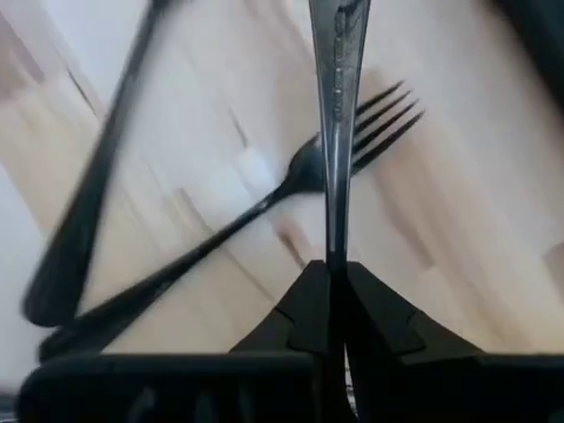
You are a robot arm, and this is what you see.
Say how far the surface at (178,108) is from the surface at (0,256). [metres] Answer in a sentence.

The Euclidean distance from the surface at (178,108) to the surface at (0,256) measures 0.09 m.

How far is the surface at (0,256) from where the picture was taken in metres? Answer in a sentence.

The range from the camera to the surface at (0,256) is 0.15 m.

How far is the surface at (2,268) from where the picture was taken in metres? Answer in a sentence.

Along the camera's viewing axis, the surface at (2,268) is 0.15 m out.

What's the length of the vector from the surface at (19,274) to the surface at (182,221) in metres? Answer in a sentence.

Measured in 3D, the distance from the surface at (19,274) to the surface at (182,221) is 0.06 m.

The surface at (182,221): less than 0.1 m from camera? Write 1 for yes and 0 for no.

0

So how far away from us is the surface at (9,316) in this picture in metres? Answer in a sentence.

The surface at (9,316) lies at roughly 0.15 m from the camera.

